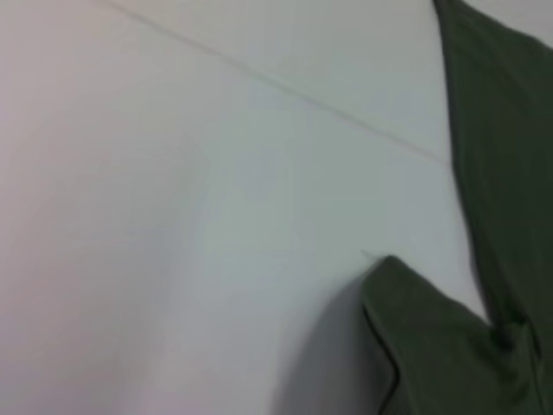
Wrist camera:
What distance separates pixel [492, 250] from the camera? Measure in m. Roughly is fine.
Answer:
approx. 0.34 metres
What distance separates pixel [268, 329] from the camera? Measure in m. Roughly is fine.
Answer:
approx. 0.24 metres
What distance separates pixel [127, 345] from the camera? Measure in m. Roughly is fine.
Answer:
approx. 0.22 metres
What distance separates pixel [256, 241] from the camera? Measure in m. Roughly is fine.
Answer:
approx. 0.27 metres
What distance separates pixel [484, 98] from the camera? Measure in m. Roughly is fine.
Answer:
approx. 0.46 metres
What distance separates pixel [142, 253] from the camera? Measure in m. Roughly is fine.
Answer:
approx. 0.24 metres
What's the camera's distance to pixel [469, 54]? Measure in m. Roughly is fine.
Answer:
approx. 0.49 metres
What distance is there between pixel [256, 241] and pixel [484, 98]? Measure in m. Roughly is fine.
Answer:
approx. 0.29 metres
